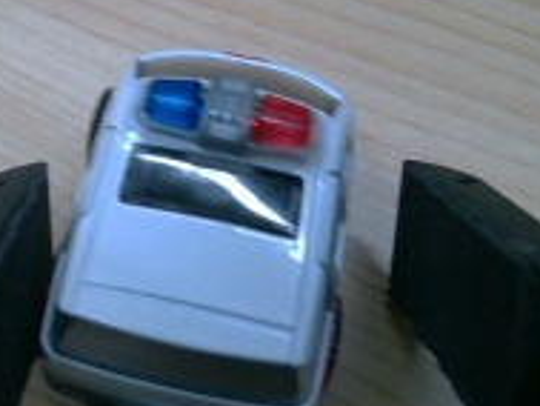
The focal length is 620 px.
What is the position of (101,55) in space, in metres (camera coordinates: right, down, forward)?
(-0.035, -0.031, 0.125)

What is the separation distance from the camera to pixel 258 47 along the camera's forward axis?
5.18 inches

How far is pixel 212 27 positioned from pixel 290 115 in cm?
5.2

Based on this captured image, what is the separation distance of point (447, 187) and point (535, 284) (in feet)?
0.067

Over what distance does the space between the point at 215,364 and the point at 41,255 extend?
2.7 cm

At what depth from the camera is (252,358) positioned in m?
0.080

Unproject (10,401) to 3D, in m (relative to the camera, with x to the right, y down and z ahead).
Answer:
(-0.029, 0.023, 0.068)

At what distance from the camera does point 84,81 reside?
122 millimetres

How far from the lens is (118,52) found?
0.413ft

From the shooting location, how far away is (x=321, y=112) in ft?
0.268

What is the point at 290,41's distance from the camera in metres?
0.133

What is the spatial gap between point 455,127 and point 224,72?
62 mm

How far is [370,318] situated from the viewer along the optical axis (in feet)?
0.369

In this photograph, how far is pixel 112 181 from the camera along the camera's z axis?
77mm

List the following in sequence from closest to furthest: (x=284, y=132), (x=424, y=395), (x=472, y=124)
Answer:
1. (x=284, y=132)
2. (x=424, y=395)
3. (x=472, y=124)

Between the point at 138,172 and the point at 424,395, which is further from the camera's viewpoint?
the point at 424,395

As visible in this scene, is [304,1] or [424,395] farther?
[304,1]

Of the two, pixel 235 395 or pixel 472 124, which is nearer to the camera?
pixel 235 395

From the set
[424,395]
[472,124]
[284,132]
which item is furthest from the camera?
[472,124]

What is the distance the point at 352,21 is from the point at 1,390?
0.346 ft

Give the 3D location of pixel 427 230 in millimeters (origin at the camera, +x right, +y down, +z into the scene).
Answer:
(20, 3, 87)

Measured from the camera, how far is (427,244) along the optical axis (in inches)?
3.45
